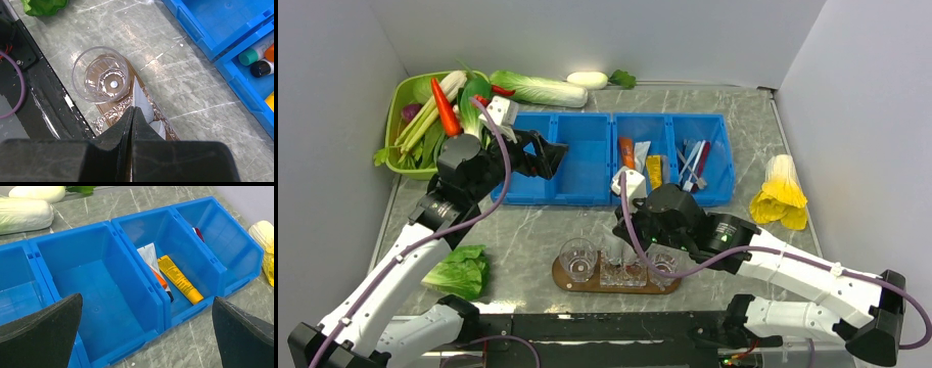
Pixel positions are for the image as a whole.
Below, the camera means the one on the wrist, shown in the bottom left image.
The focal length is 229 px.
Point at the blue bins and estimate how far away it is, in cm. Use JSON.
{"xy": [104, 279], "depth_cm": 50.4}
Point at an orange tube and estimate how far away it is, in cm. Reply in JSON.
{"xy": [180, 279], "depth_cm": 53.3}
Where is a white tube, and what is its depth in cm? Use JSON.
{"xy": [149, 256], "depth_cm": 54.6}
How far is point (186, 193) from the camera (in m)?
0.779
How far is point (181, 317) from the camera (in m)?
0.443
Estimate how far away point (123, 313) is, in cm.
47.3
